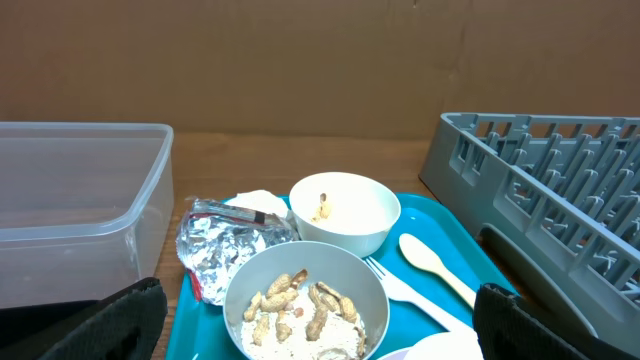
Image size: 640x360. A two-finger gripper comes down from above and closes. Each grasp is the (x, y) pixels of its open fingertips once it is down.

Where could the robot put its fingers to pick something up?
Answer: [[415, 279], [447, 263]]

